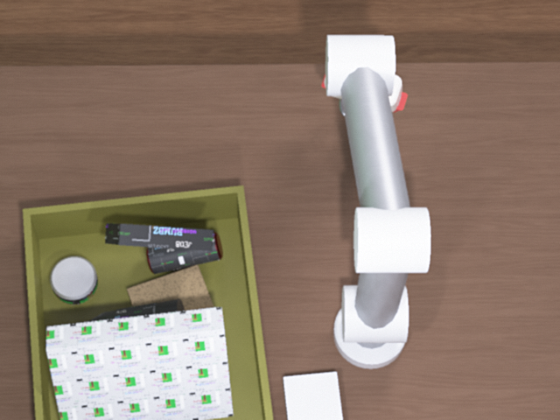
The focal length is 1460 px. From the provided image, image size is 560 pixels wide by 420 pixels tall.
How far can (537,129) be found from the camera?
9.369ft

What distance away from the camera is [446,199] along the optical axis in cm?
279.2

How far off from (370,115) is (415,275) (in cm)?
47.9

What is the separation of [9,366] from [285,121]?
708mm

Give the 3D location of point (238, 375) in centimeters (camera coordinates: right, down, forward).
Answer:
(-7.5, 29.9, 264.3)

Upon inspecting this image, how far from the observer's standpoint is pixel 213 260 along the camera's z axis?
8.757ft

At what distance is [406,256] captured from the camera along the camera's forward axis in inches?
87.72

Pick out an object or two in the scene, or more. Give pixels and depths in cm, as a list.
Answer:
- box [142,367]: 243.8 cm

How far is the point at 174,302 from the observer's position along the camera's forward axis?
8.504ft

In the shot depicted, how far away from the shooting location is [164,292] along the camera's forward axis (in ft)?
8.739

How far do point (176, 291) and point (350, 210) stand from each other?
1.224ft

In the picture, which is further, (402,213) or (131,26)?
(131,26)

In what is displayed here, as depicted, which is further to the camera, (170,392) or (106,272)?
(106,272)

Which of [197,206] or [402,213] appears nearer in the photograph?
[402,213]

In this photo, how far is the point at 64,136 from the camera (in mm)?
2830

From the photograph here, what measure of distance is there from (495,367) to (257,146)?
621 millimetres

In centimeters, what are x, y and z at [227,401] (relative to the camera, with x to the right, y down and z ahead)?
(-8.9, 32.7, 250.5)

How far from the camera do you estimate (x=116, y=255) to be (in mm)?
2731
